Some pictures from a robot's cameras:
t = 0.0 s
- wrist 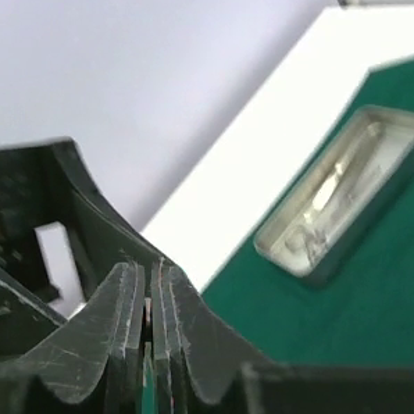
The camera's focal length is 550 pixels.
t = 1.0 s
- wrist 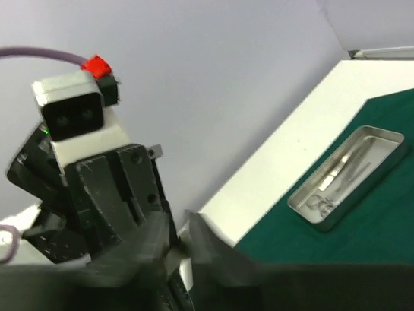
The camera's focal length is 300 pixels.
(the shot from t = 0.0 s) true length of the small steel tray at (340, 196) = 8 inches
